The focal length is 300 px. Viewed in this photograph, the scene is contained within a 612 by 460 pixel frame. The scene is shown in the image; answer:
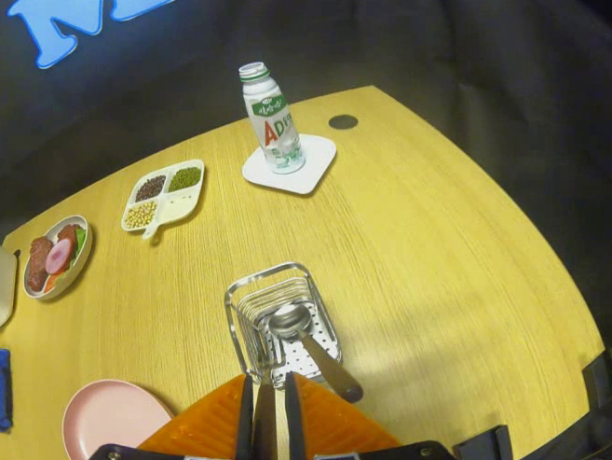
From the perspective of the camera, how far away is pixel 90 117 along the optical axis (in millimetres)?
516

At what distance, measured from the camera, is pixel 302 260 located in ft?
1.182

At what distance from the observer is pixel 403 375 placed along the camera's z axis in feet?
0.796

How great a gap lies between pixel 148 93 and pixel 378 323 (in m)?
0.647

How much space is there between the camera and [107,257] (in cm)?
44.0

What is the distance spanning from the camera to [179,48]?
0.477 m

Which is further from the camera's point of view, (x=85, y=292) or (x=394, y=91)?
(x=394, y=91)

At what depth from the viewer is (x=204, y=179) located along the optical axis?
20.92 inches

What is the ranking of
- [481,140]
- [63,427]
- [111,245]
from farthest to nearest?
[481,140], [111,245], [63,427]

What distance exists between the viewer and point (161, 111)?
0.575m

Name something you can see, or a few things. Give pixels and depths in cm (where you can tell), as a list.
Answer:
- brown-handled fork (265, 435)
- white coaster (308, 175): 45.6 cm
- pink plate (111, 420): 23.3 cm
- drink bottle (273, 119): 39.4 cm
- wire cutlery holder (327, 337)

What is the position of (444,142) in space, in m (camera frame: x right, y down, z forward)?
(0.246, -0.180, 0.480)

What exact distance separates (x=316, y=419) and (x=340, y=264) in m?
0.261

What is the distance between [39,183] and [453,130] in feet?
3.524

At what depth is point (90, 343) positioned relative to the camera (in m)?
0.323

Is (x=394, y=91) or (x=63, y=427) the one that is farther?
(x=394, y=91)

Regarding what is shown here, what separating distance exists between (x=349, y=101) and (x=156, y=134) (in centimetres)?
44.3

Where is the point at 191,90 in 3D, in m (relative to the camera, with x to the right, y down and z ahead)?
(-0.232, -0.350, 0.561)
